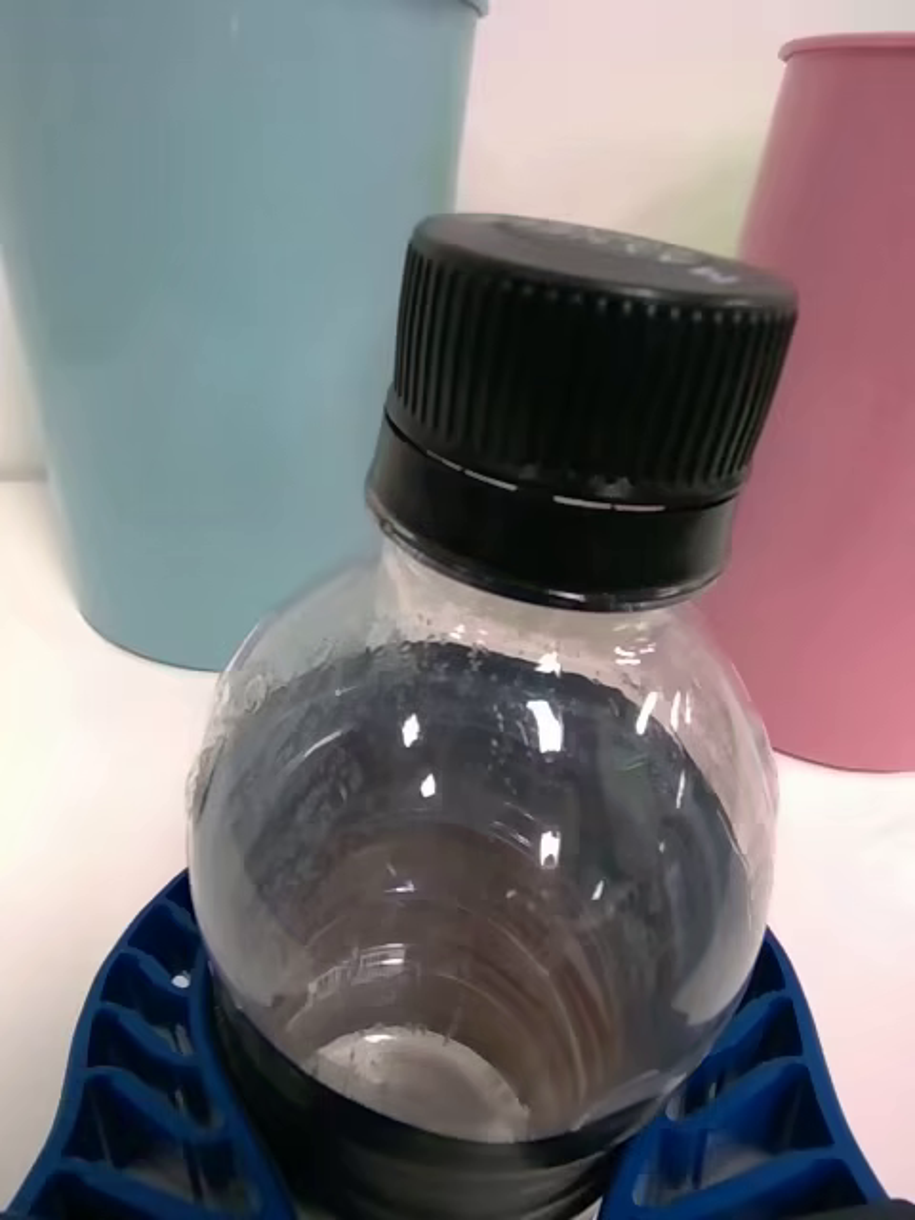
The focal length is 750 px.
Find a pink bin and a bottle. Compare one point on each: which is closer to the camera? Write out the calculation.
Pink bin: pixel (818, 599), depth ≈ 25.5 cm
Bottle: pixel (467, 862), depth ≈ 7.5 cm
Comparison: 7.5 < 25.5
Closer to the camera: bottle
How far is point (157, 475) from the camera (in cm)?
24.5
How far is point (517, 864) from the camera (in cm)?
7.5
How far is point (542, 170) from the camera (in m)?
0.397
